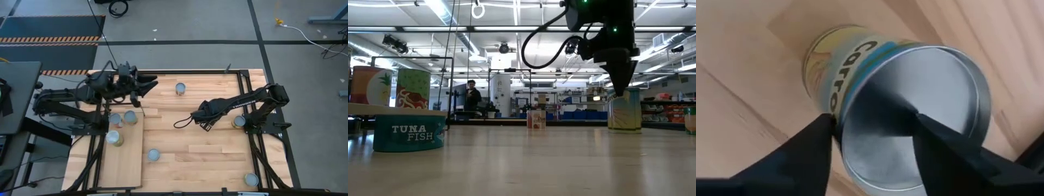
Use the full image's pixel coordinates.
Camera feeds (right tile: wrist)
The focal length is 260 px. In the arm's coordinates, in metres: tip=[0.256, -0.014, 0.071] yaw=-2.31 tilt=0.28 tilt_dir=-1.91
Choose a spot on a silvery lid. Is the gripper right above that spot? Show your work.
Silvery lid: pixel (934, 91)
Going straight down, the gripper lands at: (875, 123)
Gap right in the picture ≈ 0.024 m
Gap up in the picture ≈ 0.014 m
Picture right, in the arm's axes = (cos(yaw), sin(yaw)) = (cos(-2.31), sin(-2.31)) = (-0.674, -0.739)
Picture up, in the arm's axes = (-sin(yaw), cos(yaw)) = (0.739, -0.674)
Move = gap right · picture right + gap up · picture up = 0.024 · (-0.674, -0.739) + 0.014 · (0.739, -0.674) = (-0.006, -0.027) m
Target = tip + move = (0.256, -0.014) + (-0.006, -0.027) = (0.250, -0.041) m
Length of the move = √((-0.006)² + (-0.027)²) = 0.028 m
Lined up (within 0.02 m)? 0.028 ≥ 0.02, so no
